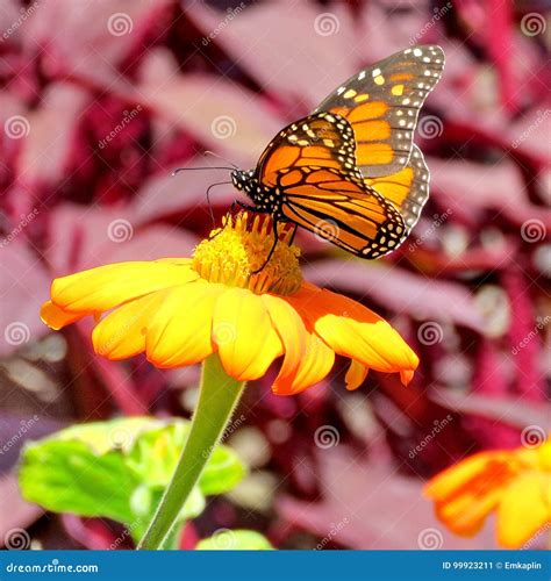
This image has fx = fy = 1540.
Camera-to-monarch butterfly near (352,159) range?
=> Along the camera's viewing axis, the monarch butterfly near (352,159) is 0.316 metres out.
